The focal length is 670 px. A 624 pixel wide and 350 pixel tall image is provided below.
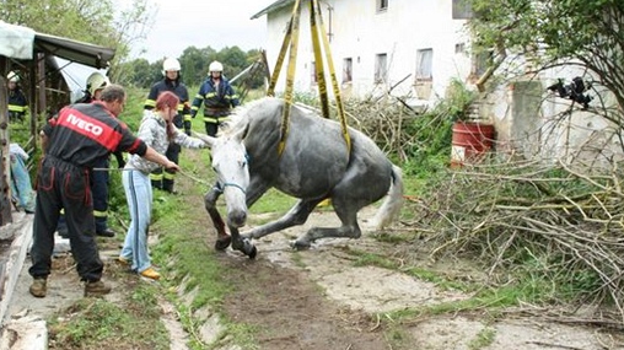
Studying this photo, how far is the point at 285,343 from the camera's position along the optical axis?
181 inches

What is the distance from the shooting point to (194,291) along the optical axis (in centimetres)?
593

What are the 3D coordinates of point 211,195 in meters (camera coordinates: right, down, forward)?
(-0.95, 0.20, 6.36)

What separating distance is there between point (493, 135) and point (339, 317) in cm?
810

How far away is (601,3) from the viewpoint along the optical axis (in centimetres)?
655

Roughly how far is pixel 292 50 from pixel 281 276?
2.09m

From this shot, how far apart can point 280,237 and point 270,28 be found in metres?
25.1

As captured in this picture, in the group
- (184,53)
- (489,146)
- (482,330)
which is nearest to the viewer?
(482,330)

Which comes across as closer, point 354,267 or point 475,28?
point 354,267

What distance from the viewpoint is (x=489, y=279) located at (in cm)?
590

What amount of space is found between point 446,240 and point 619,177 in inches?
70.9

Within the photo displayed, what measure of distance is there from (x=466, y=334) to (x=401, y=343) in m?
0.50

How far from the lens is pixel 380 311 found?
17.0 ft

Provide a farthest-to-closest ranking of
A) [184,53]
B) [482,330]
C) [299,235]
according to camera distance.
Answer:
[184,53]
[299,235]
[482,330]

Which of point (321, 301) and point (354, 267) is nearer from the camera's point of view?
point (321, 301)

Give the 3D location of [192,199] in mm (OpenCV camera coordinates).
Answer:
(-1752, 359, 9856)

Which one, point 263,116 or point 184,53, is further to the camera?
point 184,53

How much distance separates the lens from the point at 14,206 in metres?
7.84

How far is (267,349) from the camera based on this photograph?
14.8ft

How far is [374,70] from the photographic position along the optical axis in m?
20.4

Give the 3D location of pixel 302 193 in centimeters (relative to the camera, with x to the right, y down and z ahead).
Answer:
(-9, 18, 674)

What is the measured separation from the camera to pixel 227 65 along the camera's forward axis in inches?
2338

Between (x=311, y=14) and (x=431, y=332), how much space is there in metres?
3.17
